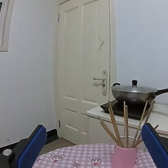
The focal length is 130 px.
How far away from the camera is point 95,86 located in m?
1.344

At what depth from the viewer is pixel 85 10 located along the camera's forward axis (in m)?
1.349

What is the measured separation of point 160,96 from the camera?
91.0 centimetres

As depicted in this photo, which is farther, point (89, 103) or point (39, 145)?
point (89, 103)

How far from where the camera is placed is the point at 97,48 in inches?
50.64

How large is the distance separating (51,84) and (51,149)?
35.76 inches

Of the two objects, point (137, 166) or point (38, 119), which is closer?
point (137, 166)

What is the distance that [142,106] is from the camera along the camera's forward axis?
0.729 metres

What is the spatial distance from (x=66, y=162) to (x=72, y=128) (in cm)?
129.0

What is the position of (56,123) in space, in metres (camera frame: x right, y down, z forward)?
(-0.419, 0.587, 1.875)

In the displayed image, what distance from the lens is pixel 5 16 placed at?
1.230 m

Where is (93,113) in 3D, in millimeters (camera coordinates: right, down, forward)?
(55, 177, 772)

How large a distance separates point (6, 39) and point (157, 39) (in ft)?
5.151

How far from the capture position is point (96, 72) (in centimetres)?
131.3

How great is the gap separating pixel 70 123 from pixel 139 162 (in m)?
1.379

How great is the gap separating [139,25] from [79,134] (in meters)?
1.429

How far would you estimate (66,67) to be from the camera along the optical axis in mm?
1615

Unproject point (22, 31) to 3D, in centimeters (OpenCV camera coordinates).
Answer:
(-78.6, -66.3, 140.8)

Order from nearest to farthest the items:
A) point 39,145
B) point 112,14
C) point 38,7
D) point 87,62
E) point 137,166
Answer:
1. point 39,145
2. point 137,166
3. point 112,14
4. point 87,62
5. point 38,7

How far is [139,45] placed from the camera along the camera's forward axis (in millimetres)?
993

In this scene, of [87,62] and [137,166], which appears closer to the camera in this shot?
[137,166]

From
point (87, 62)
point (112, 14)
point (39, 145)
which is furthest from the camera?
point (87, 62)

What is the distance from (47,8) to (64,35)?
0.548 metres
